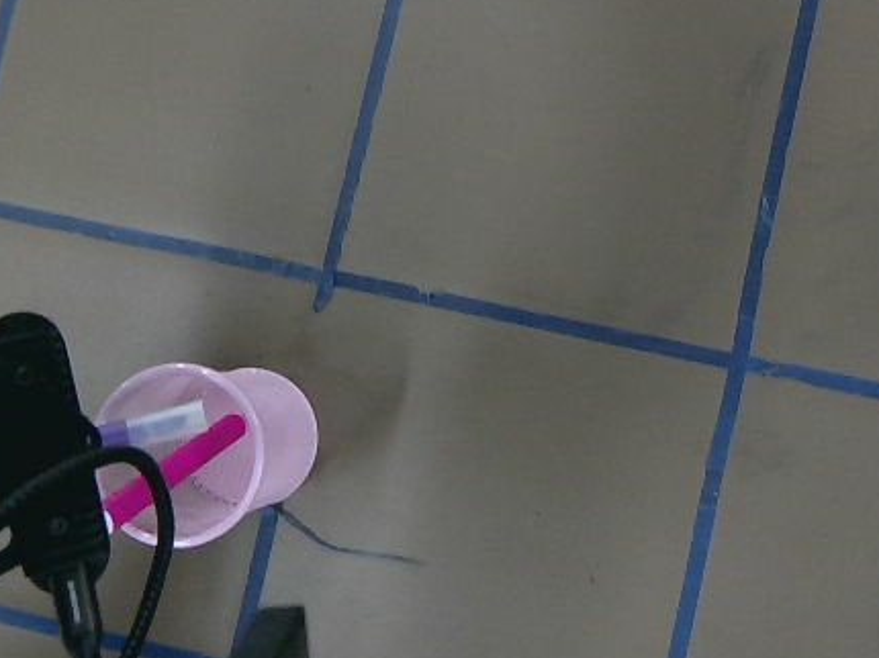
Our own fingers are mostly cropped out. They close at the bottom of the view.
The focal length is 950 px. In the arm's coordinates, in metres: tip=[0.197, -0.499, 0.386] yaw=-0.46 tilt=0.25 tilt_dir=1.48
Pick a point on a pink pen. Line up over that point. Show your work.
Pink pen: pixel (201, 448)
Spot straight below the gripper: (609, 473)
Gap right in the image ≈ -0.207 m
Gap up in the image ≈ 0.020 m
Image right, in the arm's axes = (cos(yaw), sin(yaw)) = (cos(-0.46), sin(-0.46)) = (0.896, -0.444)
Image up, in the arm's axes = (-sin(yaw), cos(yaw)) = (0.444, 0.896)
Move = gap right × image right + gap up × image up = -0.207 × (0.896, -0.444) + 0.020 × (0.444, 0.896) = (-0.177, 0.110) m
Goal = tip + move = (0.197, -0.499) + (-0.177, 0.110) = (0.020, -0.389) m
Distance to move = √((-0.177)² + 0.110²) = 0.208 m
Lined up before moving (within 0.02 m)? 0.208 ≥ 0.02, so no
